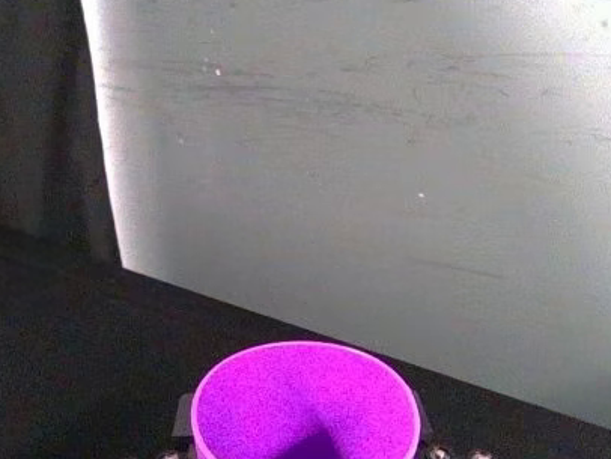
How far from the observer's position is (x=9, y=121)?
0.880m

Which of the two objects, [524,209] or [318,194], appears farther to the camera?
[318,194]

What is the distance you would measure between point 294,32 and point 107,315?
1.453 feet

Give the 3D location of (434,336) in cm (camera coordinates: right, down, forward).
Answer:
(17.1, 14.3, 82.1)

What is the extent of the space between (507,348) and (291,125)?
1.324ft

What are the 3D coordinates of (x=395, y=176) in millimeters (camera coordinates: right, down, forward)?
(113, -68, 768)

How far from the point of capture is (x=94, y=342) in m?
0.517

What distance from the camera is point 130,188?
1.048 metres

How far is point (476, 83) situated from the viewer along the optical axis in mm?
678

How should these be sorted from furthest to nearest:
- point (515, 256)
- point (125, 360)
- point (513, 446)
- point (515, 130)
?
point (515, 256)
point (515, 130)
point (125, 360)
point (513, 446)

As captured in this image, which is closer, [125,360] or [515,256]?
[125,360]

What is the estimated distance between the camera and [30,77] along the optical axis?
2.866 ft

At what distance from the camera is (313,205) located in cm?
84.8

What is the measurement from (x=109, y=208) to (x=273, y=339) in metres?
0.549

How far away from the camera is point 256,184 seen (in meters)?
0.890

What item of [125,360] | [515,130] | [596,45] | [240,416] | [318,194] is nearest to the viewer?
[240,416]

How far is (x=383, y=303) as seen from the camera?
84.6 centimetres

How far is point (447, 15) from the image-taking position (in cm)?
66.9

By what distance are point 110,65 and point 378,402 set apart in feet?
3.112

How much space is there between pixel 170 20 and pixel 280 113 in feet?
0.777

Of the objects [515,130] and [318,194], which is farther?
[318,194]

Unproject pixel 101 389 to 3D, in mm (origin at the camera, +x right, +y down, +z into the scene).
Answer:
(-159, 124, 457)

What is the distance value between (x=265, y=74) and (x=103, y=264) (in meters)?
0.348
